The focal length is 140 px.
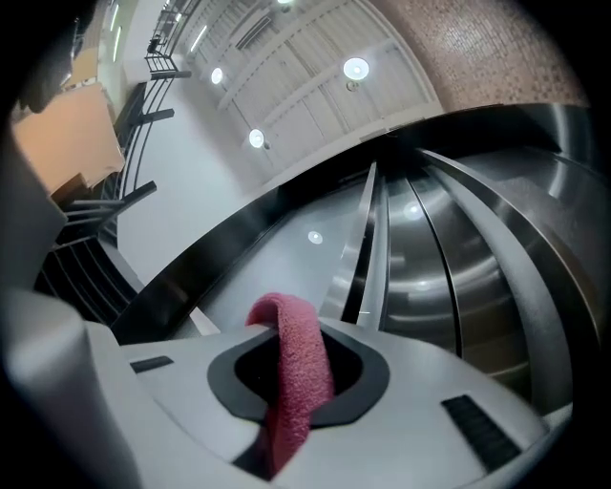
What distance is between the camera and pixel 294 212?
1017 millimetres

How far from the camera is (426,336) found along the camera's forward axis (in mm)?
117

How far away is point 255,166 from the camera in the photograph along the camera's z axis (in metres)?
4.692

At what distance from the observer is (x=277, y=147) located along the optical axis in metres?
3.863

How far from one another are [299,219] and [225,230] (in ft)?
1.474

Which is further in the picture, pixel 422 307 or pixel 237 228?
pixel 237 228

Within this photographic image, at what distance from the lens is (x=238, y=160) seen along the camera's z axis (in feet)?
14.090

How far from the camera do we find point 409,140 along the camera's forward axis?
60.5 centimetres

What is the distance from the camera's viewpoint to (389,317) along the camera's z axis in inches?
6.38

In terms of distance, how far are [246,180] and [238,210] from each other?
4.350 metres

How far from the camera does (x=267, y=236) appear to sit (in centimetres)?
85.7

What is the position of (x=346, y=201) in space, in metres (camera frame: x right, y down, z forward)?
(0.197, -0.211, 0.666)

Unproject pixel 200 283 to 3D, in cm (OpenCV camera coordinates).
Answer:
(-54.1, 19.7, 63.8)

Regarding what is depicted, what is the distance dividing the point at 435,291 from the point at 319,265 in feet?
0.842

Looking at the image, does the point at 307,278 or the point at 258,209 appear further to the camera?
the point at 258,209

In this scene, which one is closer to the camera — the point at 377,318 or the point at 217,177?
the point at 377,318

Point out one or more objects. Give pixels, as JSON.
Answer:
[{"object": "cloth", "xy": [295, 368]}, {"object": "bar", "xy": [355, 252]}]

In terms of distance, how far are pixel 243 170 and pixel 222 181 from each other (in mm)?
980
